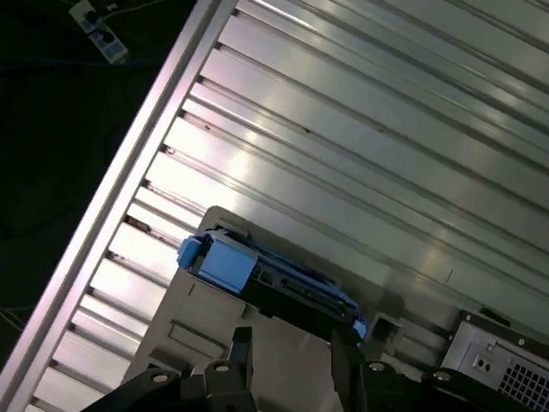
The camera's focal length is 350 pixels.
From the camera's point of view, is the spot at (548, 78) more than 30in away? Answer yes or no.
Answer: no
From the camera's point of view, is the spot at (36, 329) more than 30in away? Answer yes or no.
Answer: no
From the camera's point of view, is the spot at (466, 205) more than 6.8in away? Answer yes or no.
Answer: yes
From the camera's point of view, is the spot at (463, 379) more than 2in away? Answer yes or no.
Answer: yes
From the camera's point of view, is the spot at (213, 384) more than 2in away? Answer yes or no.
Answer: yes
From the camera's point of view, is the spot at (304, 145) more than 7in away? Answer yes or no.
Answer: yes
